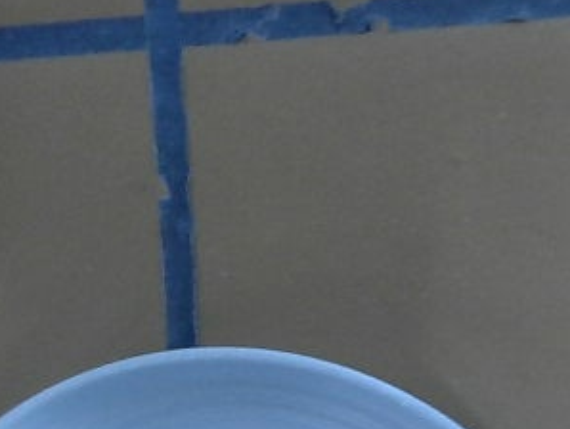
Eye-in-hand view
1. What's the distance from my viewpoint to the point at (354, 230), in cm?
24.5 centimetres
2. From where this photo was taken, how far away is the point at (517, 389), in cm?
23.7 centimetres
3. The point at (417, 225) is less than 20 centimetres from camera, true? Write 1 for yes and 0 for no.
0
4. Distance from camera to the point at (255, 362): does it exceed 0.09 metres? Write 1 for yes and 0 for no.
1
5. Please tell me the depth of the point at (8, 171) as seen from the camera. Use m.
0.261 metres
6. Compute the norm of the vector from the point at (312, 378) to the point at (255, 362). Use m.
0.015 metres
